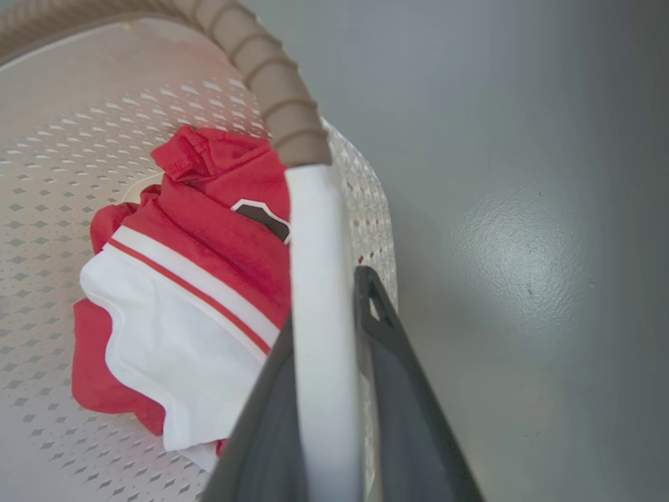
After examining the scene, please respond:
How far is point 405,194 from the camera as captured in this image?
27.5 cm

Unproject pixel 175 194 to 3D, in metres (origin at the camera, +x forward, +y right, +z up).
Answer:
(0.188, -0.088, 0.031)

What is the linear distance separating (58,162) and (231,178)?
118 millimetres

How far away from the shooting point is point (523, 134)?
0.240 m

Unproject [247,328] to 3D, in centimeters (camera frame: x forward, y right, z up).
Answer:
(16.0, -4.0, -3.7)

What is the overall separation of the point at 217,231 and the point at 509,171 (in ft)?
0.657

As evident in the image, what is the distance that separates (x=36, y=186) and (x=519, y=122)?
32.6 centimetres

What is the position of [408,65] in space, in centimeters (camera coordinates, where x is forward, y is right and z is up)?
(24.1, 5.3, 13.1)

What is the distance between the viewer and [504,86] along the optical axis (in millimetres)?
239

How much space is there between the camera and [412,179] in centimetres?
27.0

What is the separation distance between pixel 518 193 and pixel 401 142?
0.091 metres

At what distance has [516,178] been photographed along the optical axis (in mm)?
241

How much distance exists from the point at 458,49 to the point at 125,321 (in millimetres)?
273

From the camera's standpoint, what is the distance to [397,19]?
23.9cm

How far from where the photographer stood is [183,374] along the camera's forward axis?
0.166 m

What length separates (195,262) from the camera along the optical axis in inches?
6.59

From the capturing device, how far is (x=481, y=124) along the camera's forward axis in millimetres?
244

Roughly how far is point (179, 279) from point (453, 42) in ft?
0.784
